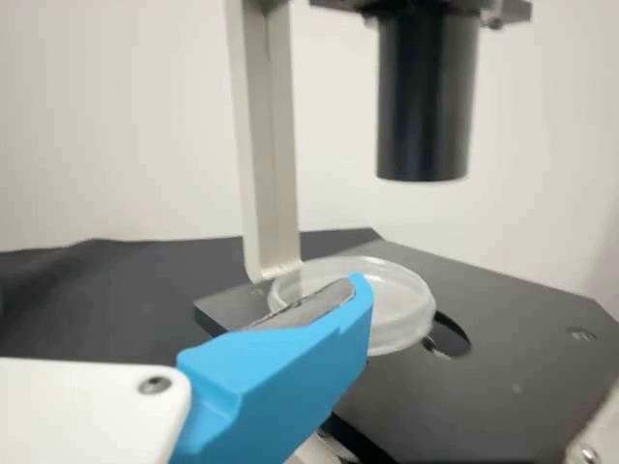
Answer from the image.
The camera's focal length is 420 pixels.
depth of the petri dish at <387, 301>: 24.2cm
depth of the surface at <24, 141>: 98.8cm
3D distance between the surface at <155, 235> and the surface at <202, 52>: 45.7cm
which farther the microscope stage at <503, 367> vs the surface at <427, 274>: the surface at <427, 274>
the surface at <475, 303> depth: 24.7cm
